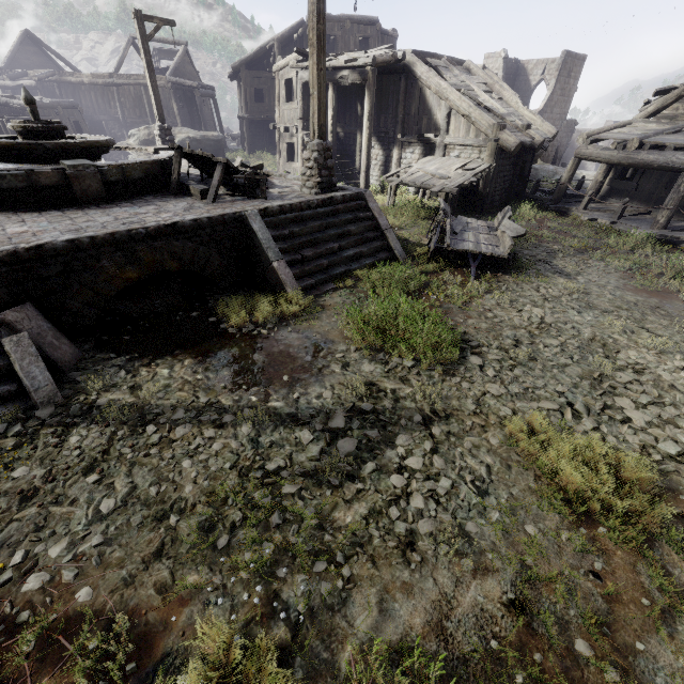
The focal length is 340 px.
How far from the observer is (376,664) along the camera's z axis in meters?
2.41

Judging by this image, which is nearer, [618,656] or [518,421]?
[618,656]

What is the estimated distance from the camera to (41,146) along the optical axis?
7.80 meters

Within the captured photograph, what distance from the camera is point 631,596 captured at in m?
2.93

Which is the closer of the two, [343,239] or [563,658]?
[563,658]

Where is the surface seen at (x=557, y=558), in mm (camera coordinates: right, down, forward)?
(1992, 2002, 3164)

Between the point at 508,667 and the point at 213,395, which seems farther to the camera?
the point at 213,395

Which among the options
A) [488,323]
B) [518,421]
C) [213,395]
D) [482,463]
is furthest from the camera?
[488,323]

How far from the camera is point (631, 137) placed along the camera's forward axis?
41.5 feet

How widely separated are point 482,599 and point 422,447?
1.59m

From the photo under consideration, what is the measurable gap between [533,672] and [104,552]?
3.65m

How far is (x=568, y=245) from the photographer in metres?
11.1

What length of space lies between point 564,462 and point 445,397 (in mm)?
1597

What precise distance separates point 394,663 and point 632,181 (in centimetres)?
1927

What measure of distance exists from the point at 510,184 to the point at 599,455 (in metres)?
15.7

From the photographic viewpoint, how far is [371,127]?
596 inches

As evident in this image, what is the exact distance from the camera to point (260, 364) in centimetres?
544

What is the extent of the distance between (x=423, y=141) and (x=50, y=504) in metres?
17.6

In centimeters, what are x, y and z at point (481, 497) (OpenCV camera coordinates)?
(149, 166, 365)

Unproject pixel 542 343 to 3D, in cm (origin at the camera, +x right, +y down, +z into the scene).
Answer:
(364, 3, 621)

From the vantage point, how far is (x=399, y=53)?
14.6 meters

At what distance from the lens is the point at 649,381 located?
539 cm

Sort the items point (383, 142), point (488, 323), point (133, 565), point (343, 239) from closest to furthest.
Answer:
point (133, 565)
point (488, 323)
point (343, 239)
point (383, 142)
